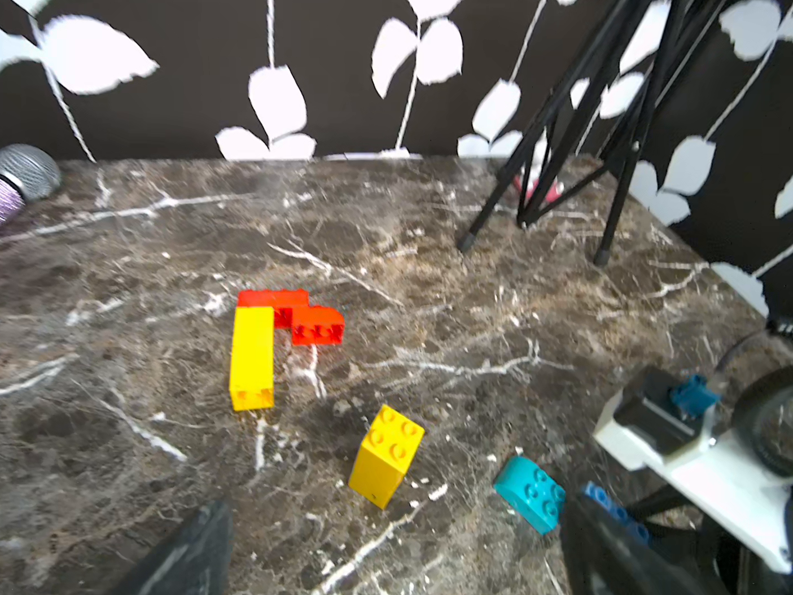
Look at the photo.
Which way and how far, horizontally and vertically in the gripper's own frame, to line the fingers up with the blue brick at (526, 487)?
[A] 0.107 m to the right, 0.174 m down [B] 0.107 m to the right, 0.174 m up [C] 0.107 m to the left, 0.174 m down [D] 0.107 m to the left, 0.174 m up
[A]
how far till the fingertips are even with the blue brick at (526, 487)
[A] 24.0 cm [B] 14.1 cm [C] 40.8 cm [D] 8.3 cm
[B]
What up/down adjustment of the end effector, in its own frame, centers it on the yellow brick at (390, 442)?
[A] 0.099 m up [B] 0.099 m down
[B]
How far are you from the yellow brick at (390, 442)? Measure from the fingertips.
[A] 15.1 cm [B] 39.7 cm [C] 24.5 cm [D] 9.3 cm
[A]
